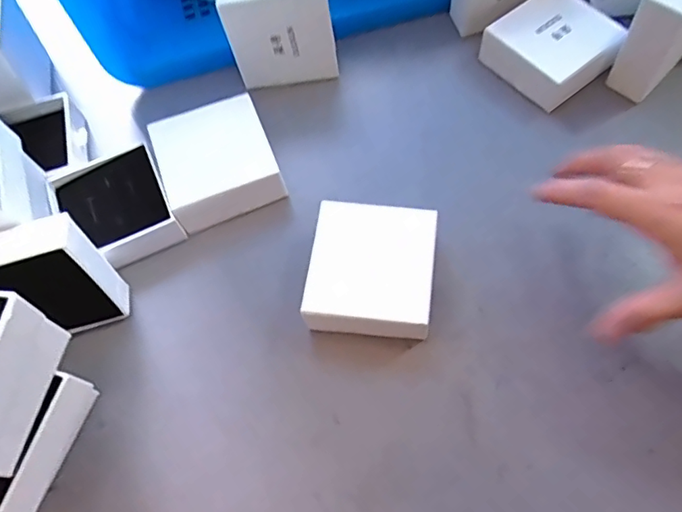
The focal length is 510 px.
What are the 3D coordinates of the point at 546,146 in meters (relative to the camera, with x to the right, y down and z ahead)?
(0.191, -0.101, 0.469)

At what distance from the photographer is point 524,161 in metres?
0.478

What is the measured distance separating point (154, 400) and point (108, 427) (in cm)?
3.7

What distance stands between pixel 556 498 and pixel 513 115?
1.070 feet

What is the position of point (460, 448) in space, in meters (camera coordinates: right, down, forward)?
(0.082, 0.132, 0.345)

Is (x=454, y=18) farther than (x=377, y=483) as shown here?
Yes

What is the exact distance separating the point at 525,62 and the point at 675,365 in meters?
0.277

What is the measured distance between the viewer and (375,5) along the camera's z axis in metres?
0.532

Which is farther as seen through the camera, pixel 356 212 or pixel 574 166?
pixel 356 212

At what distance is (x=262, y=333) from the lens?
39.5 centimetres

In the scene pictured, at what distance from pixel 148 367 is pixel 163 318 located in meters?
0.039

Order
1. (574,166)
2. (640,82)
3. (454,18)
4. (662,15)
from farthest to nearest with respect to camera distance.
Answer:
1. (454,18)
2. (640,82)
3. (662,15)
4. (574,166)

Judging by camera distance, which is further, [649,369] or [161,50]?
[161,50]

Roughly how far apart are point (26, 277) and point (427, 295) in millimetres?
275

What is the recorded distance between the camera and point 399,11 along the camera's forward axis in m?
0.526

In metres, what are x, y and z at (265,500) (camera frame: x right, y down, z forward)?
(-0.051, 0.164, 0.344)

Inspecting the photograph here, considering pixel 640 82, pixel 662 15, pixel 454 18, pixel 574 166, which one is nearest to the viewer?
pixel 574 166

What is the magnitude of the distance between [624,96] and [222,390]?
42.8cm

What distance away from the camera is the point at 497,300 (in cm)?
39.6

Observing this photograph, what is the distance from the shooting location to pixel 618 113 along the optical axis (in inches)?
18.37

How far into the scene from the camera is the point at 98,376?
1.304ft

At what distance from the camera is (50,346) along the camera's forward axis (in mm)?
326

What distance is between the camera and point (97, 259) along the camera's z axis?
391 mm
